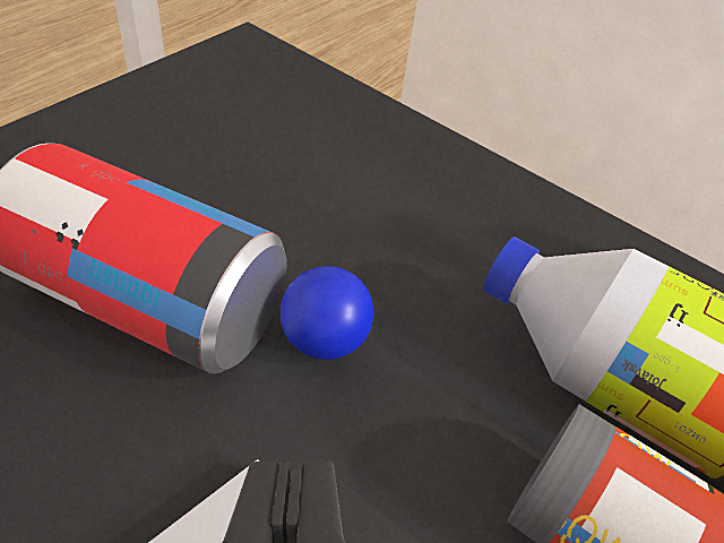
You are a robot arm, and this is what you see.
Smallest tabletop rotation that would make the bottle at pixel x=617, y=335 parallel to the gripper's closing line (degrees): 38 degrees
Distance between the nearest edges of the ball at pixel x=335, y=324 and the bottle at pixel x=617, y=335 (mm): 53 mm
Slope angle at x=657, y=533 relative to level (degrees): 29 degrees
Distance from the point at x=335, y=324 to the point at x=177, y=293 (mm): 67 mm
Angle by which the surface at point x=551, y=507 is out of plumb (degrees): 32 degrees
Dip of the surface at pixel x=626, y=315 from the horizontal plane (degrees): 34 degrees
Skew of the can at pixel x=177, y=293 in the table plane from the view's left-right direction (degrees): 25 degrees
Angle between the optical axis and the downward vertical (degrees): 42 degrees
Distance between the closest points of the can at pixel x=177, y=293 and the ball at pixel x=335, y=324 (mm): 4 mm
